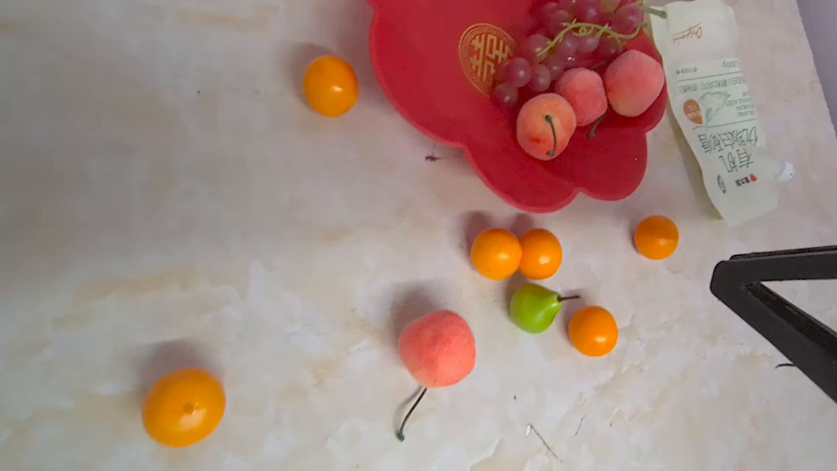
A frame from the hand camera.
When the small orange ball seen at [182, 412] is the comparison point, does the pink peach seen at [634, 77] sit closer to the camera or farther from it?

Farther

To bring the small orange ball to the pink peach, should the robot move it toward the left or the right side of the image?

Right

Is the pink peach wider than a width of 70mm?

No

To drag the small orange ball across to the pink peach, does it go up or down in the image?

Up

